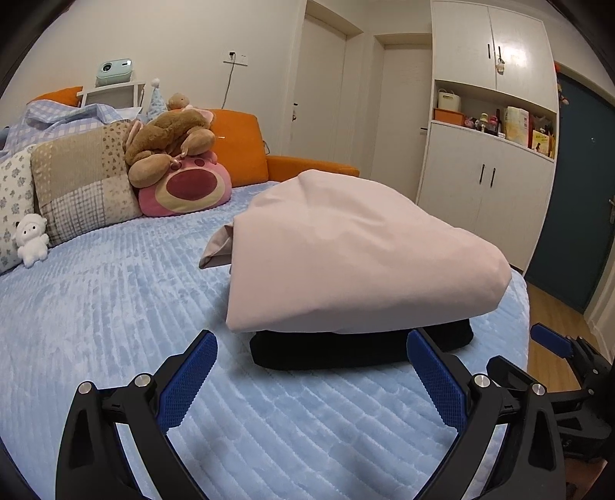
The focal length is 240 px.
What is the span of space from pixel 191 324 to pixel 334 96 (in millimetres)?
2255

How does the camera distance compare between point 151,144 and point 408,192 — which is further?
point 408,192

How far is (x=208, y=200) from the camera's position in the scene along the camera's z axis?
2.346ft

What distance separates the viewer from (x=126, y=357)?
0.19 meters

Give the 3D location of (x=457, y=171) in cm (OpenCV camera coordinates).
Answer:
(102.1, -64.1, 131.0)

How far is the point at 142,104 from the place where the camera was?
668mm

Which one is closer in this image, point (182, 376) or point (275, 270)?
point (182, 376)

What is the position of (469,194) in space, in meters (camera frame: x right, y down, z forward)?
(1.096, -0.484, 1.306)

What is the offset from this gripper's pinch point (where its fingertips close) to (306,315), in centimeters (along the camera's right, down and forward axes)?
(-0.1, 0.3, 4.2)

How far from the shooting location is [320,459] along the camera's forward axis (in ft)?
0.43

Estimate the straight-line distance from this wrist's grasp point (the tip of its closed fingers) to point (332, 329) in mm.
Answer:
58

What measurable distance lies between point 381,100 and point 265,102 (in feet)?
4.43

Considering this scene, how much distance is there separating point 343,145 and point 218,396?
7.439ft

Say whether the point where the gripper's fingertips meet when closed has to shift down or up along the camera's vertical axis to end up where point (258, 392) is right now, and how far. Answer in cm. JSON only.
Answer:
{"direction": "down", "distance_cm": 7.8}

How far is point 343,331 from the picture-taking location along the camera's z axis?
0.19 m

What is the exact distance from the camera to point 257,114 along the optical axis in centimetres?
126.2

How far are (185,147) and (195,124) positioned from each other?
0.12m

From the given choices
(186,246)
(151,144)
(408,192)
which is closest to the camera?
(186,246)

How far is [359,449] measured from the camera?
0.14 m

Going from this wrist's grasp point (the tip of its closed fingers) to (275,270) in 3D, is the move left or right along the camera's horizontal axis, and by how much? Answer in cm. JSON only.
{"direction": "left", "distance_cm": 2.5}

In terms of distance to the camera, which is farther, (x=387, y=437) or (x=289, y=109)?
(x=289, y=109)

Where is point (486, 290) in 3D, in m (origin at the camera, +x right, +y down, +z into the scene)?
(0.184, 0.026, 0.195)

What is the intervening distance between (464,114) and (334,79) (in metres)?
1.19

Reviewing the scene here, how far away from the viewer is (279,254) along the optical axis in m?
0.18

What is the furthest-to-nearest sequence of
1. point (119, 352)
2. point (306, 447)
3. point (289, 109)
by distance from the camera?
1. point (289, 109)
2. point (119, 352)
3. point (306, 447)

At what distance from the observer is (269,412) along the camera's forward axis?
169mm

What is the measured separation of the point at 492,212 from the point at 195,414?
177.3 centimetres
